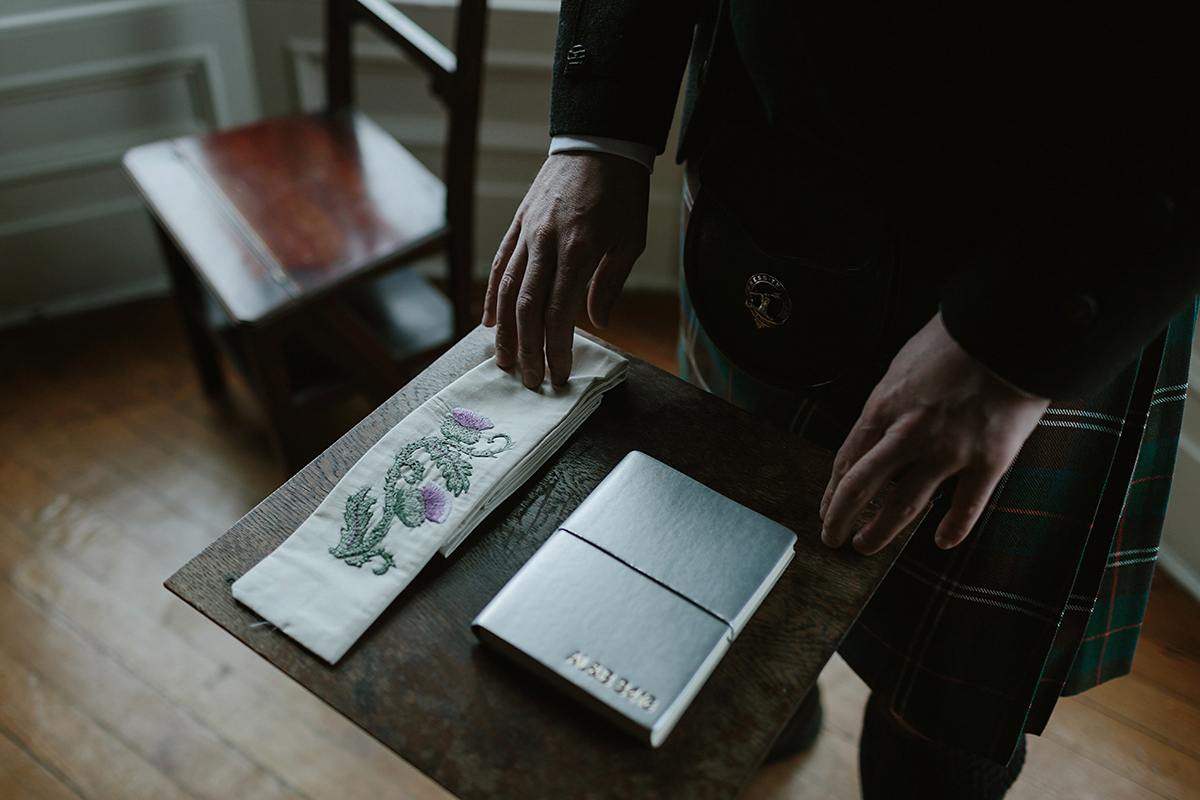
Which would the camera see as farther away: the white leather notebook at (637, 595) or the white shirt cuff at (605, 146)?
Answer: The farther one is the white shirt cuff.
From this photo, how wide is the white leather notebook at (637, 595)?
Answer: Around 141 millimeters, I'd say.
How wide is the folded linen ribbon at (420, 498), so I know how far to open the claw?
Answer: Just about 91 millimeters.
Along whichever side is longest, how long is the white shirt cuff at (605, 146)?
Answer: I make the white shirt cuff at (605, 146) about 84 millimeters.
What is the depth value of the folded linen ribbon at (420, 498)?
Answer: It's 803 millimeters away.
